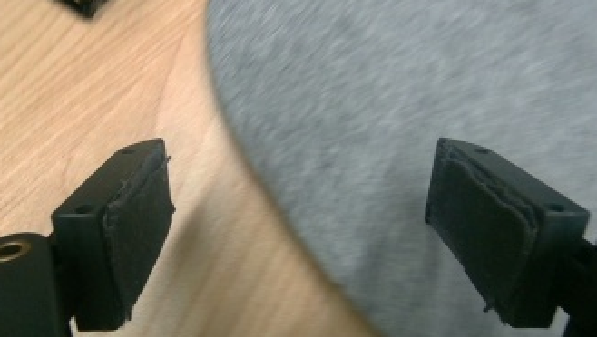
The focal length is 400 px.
farther from lens, the point at [429, 316] or the point at [527, 140]: point at [527, 140]
the grey knit @ [450, 60] depth (from camera) (inches): 5.4
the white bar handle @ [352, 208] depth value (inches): can't see any white bar handle
